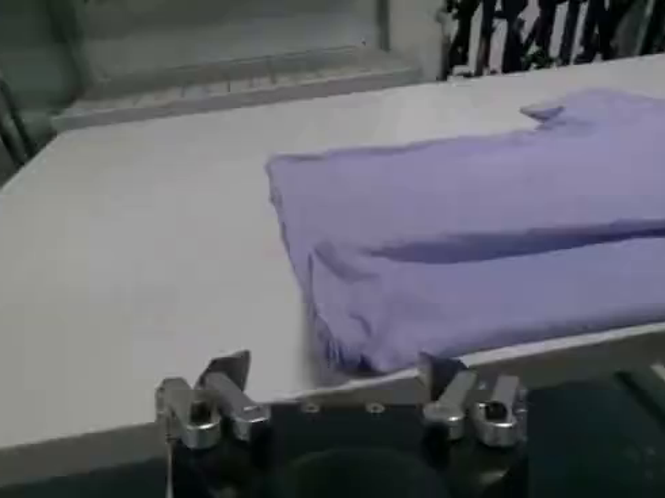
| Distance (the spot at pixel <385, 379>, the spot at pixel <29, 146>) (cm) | 103.0 |
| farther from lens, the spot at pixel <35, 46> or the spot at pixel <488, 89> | spot at pixel <35, 46> |
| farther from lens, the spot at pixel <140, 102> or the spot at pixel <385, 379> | spot at pixel <140, 102> |
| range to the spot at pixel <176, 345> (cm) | 27.5 |
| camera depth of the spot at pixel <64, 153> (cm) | 60.0 |
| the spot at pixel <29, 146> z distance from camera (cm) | 94.2 |
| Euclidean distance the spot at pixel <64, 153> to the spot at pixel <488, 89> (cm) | 63.6 |
